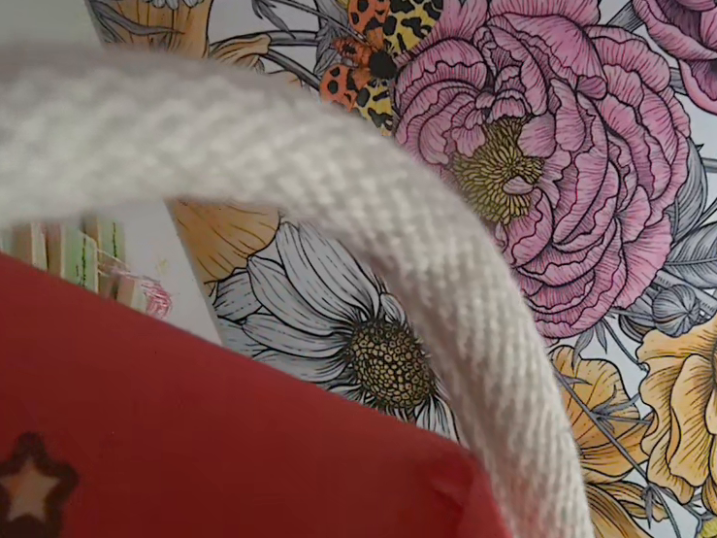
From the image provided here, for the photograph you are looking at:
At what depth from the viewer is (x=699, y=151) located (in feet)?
2.043

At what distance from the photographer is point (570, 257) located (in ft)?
2.190

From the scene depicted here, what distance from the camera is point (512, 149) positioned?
0.663 metres

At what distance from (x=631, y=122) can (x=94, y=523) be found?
638 millimetres

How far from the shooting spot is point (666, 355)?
2.168 ft

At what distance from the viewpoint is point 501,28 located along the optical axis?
0.649 m

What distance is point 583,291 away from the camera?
67.0 cm

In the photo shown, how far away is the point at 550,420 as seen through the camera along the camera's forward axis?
0.086m

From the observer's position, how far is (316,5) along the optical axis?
68.4 centimetres

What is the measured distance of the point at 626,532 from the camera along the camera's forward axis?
2.305 feet

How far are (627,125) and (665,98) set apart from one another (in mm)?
43

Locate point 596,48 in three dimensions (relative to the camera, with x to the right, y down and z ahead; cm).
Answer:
(23.5, -20.1, 63.1)

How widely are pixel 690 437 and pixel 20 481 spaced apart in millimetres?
717

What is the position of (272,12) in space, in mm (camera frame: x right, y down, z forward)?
(-75, -229, 695)

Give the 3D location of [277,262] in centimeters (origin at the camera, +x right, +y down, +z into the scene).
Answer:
(-8.0, -0.3, 73.5)

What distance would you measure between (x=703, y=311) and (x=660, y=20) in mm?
277
